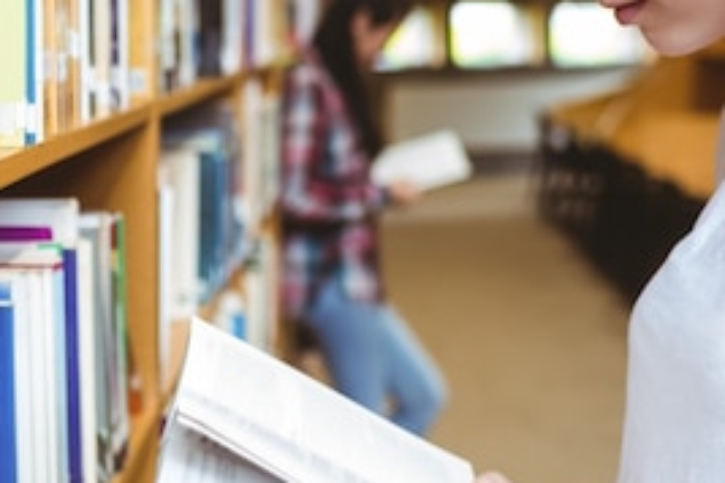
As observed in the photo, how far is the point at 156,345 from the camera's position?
5.99 feet

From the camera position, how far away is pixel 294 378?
1.29 m

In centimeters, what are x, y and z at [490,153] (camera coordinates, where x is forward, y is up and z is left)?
(1563, 92, -133)

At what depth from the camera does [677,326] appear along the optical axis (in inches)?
47.5

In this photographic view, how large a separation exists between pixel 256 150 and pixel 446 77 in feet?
39.9

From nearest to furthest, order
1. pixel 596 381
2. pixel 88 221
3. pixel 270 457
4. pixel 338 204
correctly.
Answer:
pixel 270 457, pixel 88 221, pixel 338 204, pixel 596 381

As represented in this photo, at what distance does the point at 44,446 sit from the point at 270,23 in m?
3.01

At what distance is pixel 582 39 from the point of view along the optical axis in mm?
16032

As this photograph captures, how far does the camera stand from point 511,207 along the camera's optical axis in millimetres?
12800

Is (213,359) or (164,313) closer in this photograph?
(213,359)

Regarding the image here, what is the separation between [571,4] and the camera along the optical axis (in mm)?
15916

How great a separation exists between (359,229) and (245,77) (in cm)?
96

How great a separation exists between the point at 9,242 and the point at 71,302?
85mm

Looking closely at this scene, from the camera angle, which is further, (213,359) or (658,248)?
(658,248)

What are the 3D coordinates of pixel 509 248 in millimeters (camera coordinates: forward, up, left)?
(10442, -48, -1018)

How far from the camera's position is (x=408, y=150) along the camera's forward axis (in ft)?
15.9

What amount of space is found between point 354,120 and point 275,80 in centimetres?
32

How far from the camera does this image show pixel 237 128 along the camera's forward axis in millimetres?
3034

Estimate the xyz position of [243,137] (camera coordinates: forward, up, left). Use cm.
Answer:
(313, 22, 25)

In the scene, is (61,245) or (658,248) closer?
(61,245)

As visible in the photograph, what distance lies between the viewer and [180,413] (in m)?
1.01

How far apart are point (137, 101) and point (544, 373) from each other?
5.11 meters

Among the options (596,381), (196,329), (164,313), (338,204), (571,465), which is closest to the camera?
(196,329)
